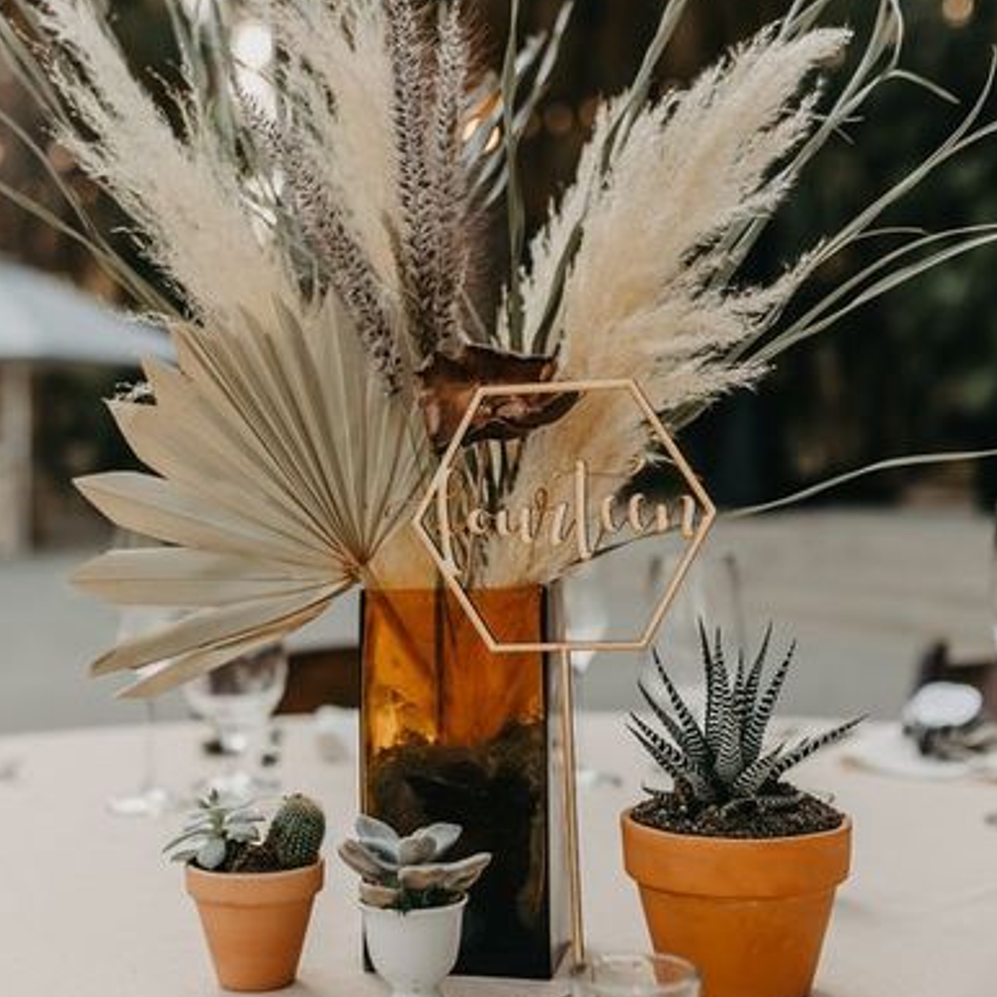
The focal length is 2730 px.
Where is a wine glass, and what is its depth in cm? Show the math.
Location: (587, 628)
Endpoints: (585, 564), (592, 786)
Apparent size = √((592 − 585)² + (786 − 564)²) = 222 px
Actual size ≈ 14.7 cm
Distance = focal length × actual size ÷ apparent size = 2730 × 14.7 ÷ 222 = 180.8 cm
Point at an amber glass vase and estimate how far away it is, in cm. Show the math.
Location: (471, 755)
Endpoints: (424, 590), (533, 972)
Apparent size = √((533 − 424)² + (972 − 590)²) = 397 px
Actual size ≈ 19.5 cm
Distance = focal length × actual size ÷ apparent size = 2730 × 19.5 ÷ 397 = 134.1 cm
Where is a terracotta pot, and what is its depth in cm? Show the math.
Location: (740, 907)
Endpoints: (626, 866), (822, 936)
Apparent size = √((822 − 626)² + (936 − 866)²) = 208 px
Actual size ≈ 9.8 cm
Distance = focal length × actual size ÷ apparent size = 2730 × 9.8 ÷ 208 = 128.6 cm
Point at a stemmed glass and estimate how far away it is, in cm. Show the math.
Location: (151, 781)
Endpoints: (143, 608), (145, 814)
Apparent size = √((145 − 143)² + (814 − 608)²) = 206 px
Actual size ≈ 13.5 cm
Distance = focal length × actual size ÷ apparent size = 2730 × 13.5 ÷ 206 = 178.9 cm
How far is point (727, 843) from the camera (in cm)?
127.5
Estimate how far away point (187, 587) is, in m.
1.332
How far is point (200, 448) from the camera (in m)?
1.331
